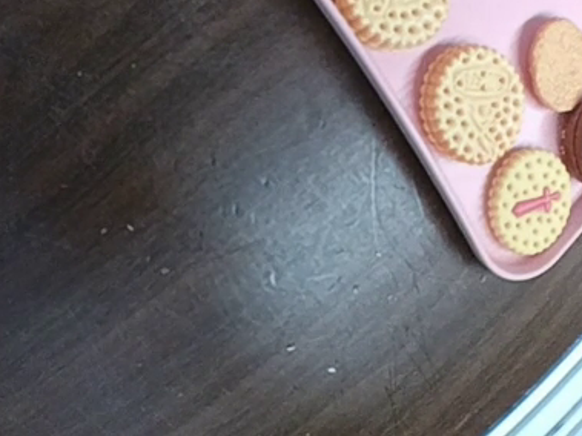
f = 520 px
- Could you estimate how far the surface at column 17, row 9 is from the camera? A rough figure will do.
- 0.15 m.
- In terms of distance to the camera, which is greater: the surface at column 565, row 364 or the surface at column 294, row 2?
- The surface at column 565, row 364.
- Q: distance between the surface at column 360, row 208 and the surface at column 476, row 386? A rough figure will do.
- 0.12 m.
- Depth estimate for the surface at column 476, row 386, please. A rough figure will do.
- 0.24 m.
